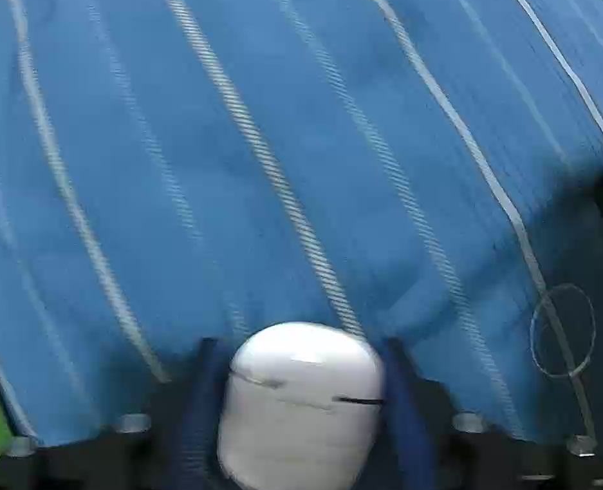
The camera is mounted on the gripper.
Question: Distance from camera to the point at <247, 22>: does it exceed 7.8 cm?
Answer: yes

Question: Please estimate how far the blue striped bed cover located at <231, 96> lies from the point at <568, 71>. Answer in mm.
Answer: 139 mm

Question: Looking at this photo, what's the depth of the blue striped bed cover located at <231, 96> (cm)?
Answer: 12.5 cm

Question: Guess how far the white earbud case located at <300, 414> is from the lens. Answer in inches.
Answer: 3.8 in

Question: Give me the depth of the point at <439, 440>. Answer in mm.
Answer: 68 mm

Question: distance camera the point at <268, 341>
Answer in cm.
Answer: 10.3 cm

